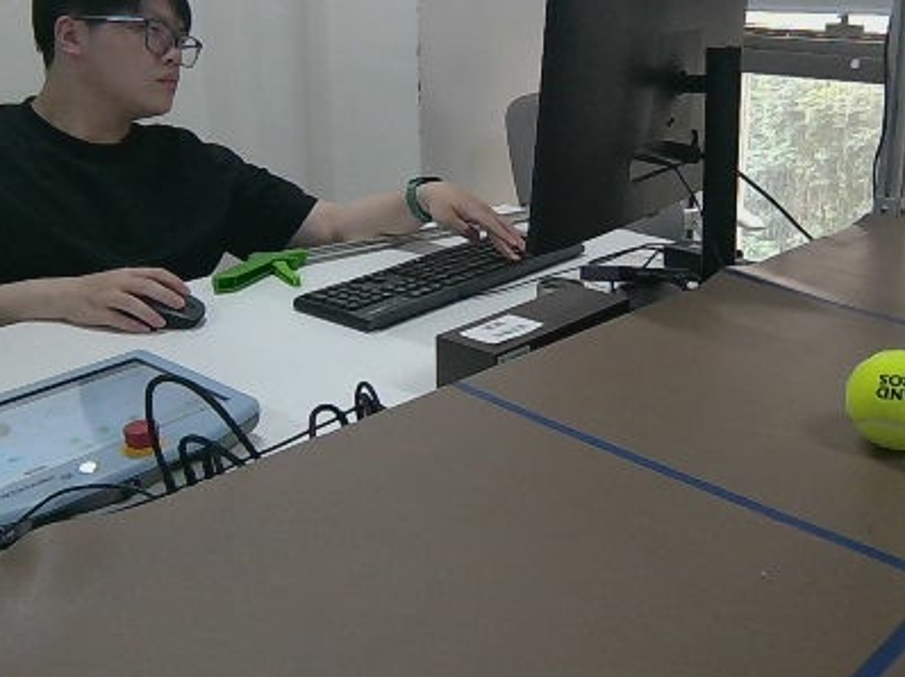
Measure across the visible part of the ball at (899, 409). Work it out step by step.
True size: about 6.8 cm
Edge pixels: (899, 350), (899, 450)
Size in the image = 450 - 350 = 100 px
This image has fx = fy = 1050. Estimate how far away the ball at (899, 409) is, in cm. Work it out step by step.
Distance from the camera = focal length * true size / size in the image = 1050 * 6.8 / 100 = 71.4 cm
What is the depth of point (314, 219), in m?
1.620
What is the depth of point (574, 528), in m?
0.634
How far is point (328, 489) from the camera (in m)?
0.677
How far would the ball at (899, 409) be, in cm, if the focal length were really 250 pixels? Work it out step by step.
Distance from the camera = focal length * true size / size in the image = 250 * 6.8 / 100 = 17.0 cm
